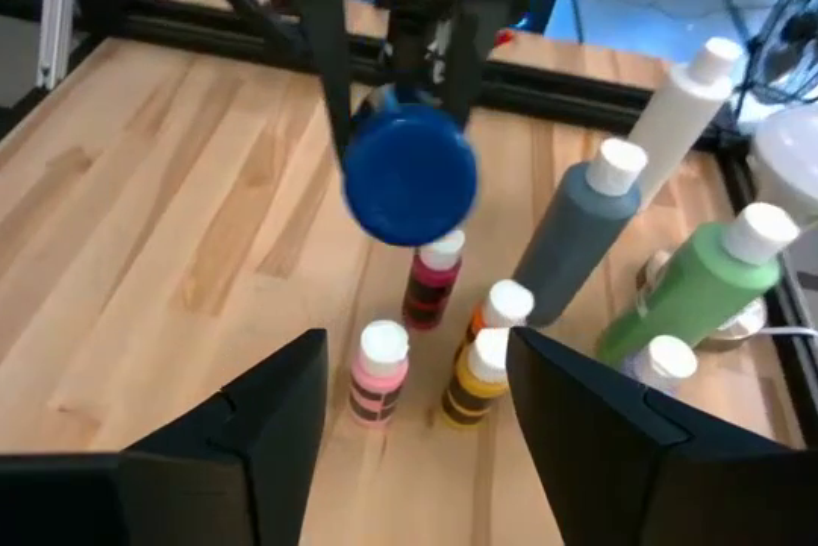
Tell me whether the white cap near [759, 234] is left or right of the end effector.
Answer:
Right.
In the wrist cam, what up/down offset separates the end effector's pointing axis from the yellow bottle near [477, 385] (m)? A rough figure will do.
Answer:
Down: 0.11 m.
left or right of the gripper, the yellow bottle near [477, 385]?
Answer:
Right.
